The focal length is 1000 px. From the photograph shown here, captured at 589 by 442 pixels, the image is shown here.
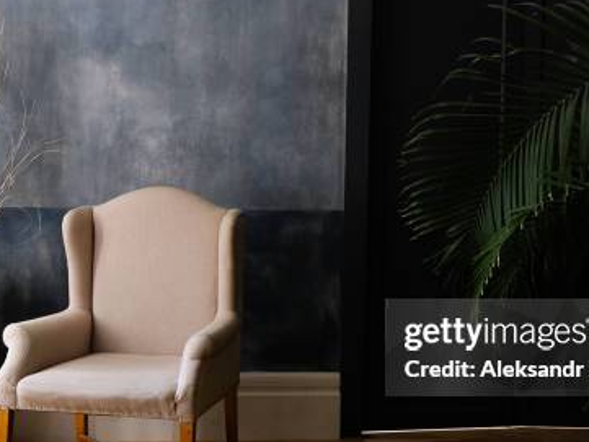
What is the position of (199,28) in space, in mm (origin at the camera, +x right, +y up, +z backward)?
(-349, 711, -3721)

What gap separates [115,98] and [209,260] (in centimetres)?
78

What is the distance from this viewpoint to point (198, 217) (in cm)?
337

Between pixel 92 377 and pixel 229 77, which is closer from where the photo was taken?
pixel 92 377

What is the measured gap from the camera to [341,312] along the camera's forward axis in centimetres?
382

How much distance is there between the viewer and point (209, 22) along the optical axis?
12.2 feet

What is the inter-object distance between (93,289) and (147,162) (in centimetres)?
56

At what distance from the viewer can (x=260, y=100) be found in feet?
12.3

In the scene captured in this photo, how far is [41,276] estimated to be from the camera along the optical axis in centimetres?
371

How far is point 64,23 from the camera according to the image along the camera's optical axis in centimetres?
367

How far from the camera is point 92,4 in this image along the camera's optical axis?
3.68 metres

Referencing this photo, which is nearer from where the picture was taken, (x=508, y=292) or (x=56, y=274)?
(x=508, y=292)

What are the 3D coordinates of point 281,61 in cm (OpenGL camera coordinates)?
(-5, 60, -375)

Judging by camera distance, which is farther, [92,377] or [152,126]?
[152,126]

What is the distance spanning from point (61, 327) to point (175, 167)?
2.71 feet

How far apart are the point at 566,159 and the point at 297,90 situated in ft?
4.16

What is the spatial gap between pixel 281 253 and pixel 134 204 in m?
0.65

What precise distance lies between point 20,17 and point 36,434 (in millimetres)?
1529

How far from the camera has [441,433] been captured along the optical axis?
388 centimetres

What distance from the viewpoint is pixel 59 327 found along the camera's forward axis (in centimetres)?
317

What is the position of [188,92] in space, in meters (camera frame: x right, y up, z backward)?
(-0.39, 0.48, -3.73)
